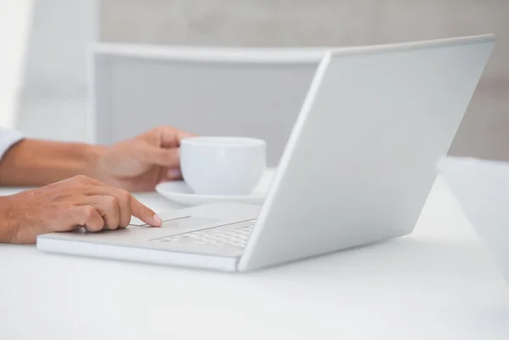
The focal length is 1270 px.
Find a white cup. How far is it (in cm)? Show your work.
Pixel: (222, 164)
Edges: (181, 164), (265, 165)
Apparent size = √((265 − 181)² + (165 − 164)²) = 84 px
True size ≈ 10.6 cm
Depth = focal length × true size ÷ apparent size = 1270 × 10.6 ÷ 84 = 160.3 cm
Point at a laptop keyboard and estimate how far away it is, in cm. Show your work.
Pixel: (214, 237)
Edges: (157, 240), (249, 235)
Apparent size = √((249 − 157)² + (240 − 235)²) = 92 px
True size ≈ 9.4 cm
Depth = focal length × true size ÷ apparent size = 1270 × 9.4 ÷ 92 = 129.8 cm
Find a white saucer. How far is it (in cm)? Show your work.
Pixel: (196, 199)
Edges: (159, 194), (267, 190)
Apparent size = √((267 − 159)² + (194 − 190)²) = 108 px
True size ≈ 13.6 cm
Depth = focal length × true size ÷ apparent size = 1270 × 13.6 ÷ 108 = 159.9 cm
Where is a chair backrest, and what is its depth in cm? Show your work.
Pixel: (199, 91)
Edges: (89, 91), (306, 91)
Apparent size = 306 − 89 = 217 px
True size ≈ 39.8 cm
Depth = focal length × true size ÷ apparent size = 1270 × 39.8 ÷ 217 = 232.9 cm
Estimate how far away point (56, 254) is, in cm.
129.1
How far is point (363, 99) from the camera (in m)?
1.192
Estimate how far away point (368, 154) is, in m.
1.251
